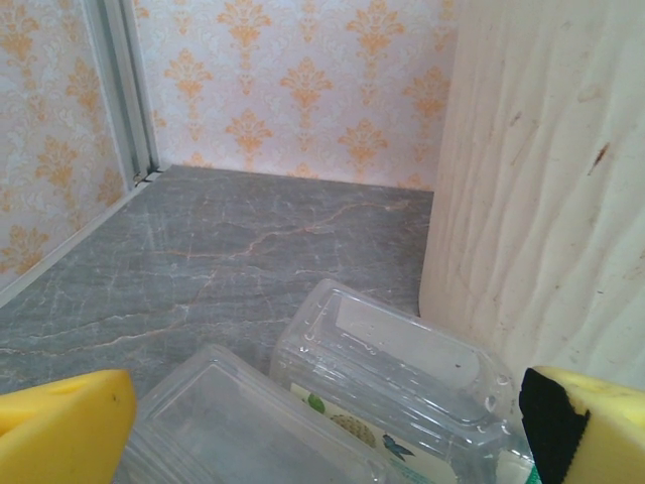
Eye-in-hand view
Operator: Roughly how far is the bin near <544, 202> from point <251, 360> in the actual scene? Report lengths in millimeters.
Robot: 179 mm.
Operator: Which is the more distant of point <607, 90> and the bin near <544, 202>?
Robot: The bin near <544, 202>.
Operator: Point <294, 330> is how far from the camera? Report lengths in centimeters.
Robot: 17.6 cm.
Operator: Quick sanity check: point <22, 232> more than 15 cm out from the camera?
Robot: Yep.
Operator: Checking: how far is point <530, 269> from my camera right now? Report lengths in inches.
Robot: 6.6 in.
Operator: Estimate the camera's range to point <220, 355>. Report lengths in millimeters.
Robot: 166 mm.
